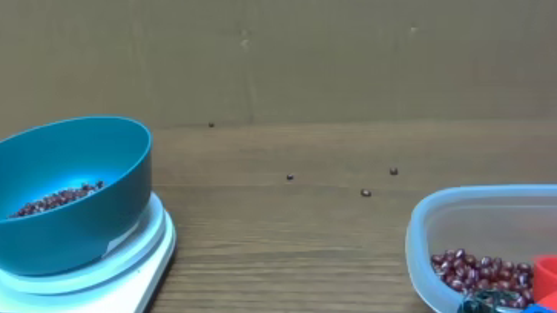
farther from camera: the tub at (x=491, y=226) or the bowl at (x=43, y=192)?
The more distant is the bowl.
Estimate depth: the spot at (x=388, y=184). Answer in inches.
Estimated at 19.4 in.
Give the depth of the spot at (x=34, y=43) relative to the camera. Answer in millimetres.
654 mm from the camera.
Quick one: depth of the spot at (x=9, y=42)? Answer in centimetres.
About 65.9 cm from the camera.
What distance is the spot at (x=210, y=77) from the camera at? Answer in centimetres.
63.3 cm.
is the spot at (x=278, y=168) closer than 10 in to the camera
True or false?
false
